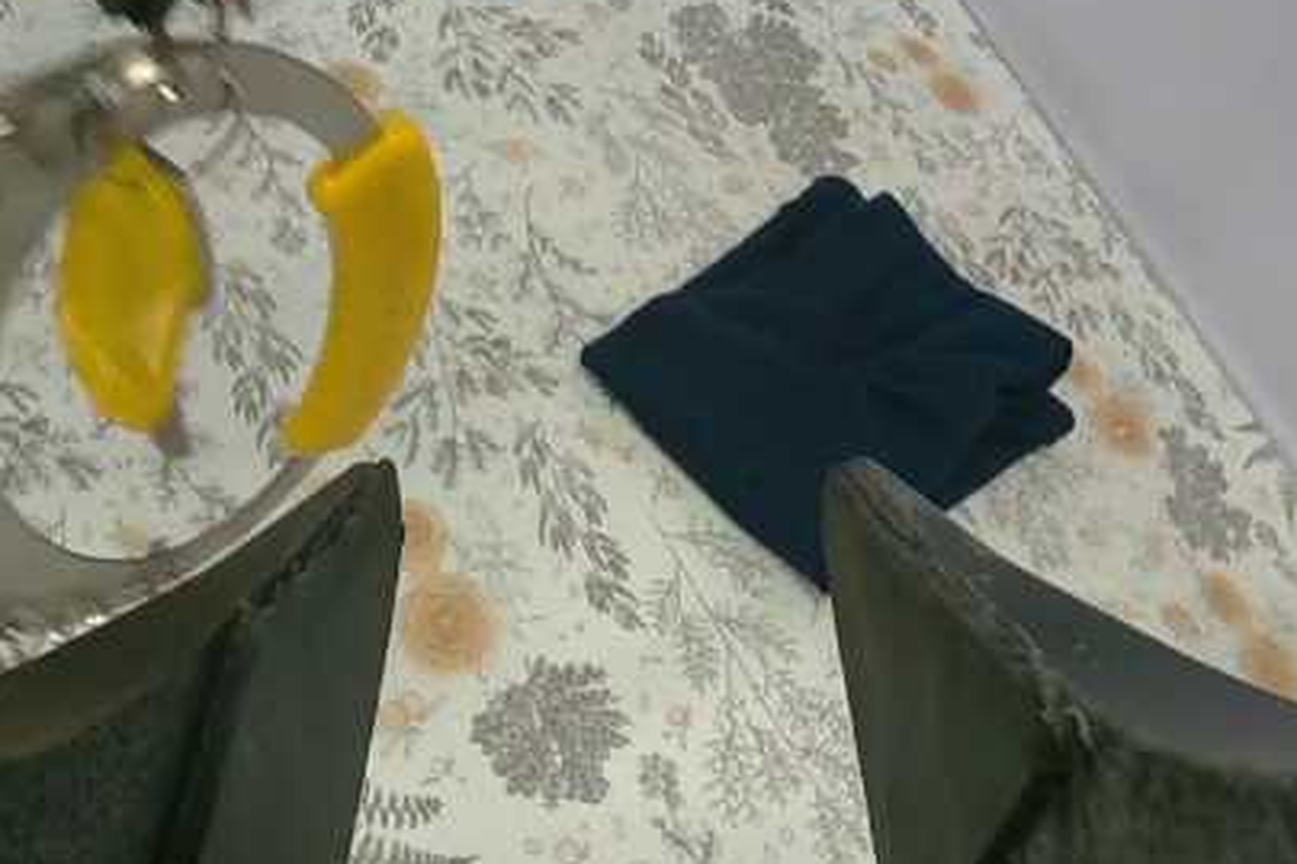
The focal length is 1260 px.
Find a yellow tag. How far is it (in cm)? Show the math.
Pixel: (136, 258)
Endpoints: (63, 277), (206, 297)
Span in the image = sqrt((206 - 63)^2 + (297 - 277)^2) = 144 px
Physical span: about 1.6 cm
Depth = focal length * physical span / span in the image = 1260 * 1.6 / 144 = 14.0 cm
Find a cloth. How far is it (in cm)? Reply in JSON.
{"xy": [826, 348], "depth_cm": 60.9}
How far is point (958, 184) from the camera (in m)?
0.78
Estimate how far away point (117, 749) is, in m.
0.07
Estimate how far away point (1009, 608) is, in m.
0.10
